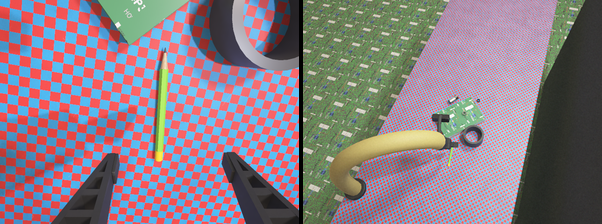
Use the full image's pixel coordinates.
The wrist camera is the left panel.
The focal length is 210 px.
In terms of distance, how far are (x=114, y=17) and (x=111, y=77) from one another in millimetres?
58

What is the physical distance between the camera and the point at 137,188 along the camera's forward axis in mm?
252

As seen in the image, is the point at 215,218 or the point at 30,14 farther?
the point at 215,218

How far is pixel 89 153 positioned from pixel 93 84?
0.249 ft

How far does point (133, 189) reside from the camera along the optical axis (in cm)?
25.2

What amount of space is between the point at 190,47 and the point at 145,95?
0.218 ft

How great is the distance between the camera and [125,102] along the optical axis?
222 millimetres

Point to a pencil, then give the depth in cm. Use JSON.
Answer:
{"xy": [161, 108], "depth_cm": 21.9}

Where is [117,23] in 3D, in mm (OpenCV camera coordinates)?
(-27, -75, 179)

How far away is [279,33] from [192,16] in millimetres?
95

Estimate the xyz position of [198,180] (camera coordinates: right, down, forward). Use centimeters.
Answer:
(6.0, 8.3, 25.7)

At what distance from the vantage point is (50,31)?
0.197 metres

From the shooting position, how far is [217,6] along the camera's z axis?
18.9 cm

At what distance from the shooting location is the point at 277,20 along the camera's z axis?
0.706ft

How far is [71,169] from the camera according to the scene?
0.776 ft

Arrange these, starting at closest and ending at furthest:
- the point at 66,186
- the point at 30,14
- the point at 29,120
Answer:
the point at 30,14, the point at 29,120, the point at 66,186

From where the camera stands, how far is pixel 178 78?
22.1cm

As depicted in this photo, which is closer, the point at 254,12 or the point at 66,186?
the point at 254,12
